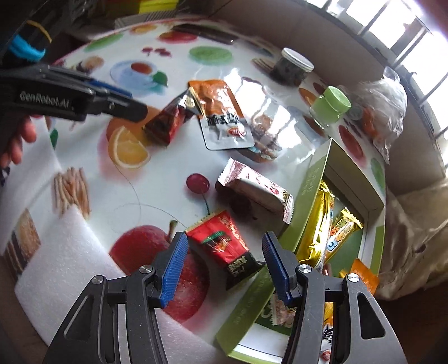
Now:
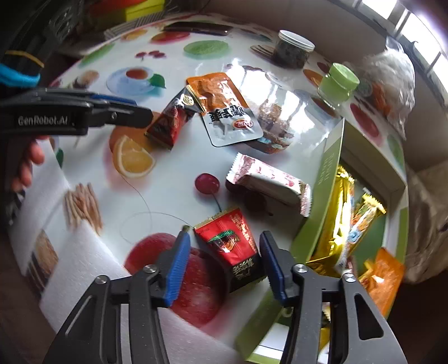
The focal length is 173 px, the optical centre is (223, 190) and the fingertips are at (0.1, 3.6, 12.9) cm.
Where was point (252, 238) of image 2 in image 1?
[242, 237]
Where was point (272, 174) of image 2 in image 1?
[260, 181]
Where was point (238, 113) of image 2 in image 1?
[234, 121]
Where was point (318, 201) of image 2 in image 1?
[299, 211]
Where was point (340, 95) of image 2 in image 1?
[330, 116]
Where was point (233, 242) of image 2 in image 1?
[225, 242]
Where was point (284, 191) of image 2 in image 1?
[270, 198]
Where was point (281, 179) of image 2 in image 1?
[268, 186]
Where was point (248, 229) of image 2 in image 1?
[237, 229]
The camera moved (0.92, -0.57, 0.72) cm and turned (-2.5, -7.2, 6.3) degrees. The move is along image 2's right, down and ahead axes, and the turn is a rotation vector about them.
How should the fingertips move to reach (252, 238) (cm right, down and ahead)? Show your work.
In image 1: (242, 237)
Lens distortion: too large to triangulate
Depth by eye: about 11.9 cm
Right of the camera = (x - centre x) * depth / focal length = (252 - 223) * 11.9 / 173 = 2.0 cm
Down from the camera = (y - centre y) * depth / focal length = (238 - 190) * 11.9 / 173 = 3.3 cm
From the fingertips = (right, down, depth) - fingertips = (2.0, 3.3, 11.9) - (0.1, 3.6, 12.9) = (1.9, -0.3, -1.0) cm
Between the fingers? maybe
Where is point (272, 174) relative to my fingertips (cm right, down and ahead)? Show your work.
In image 1: (260, 181)
Lens distortion: too large to triangulate
Depth by eye: about 13.1 cm
Right of the camera: about 3.9 cm
Down from the camera: about -1.3 cm
From the fingertips = (right, down, depth) - fingertips = (3.9, -1.3, 13.1) - (0.1, 3.6, 12.9) = (3.8, -4.9, 0.2) cm
Between the fingers? no
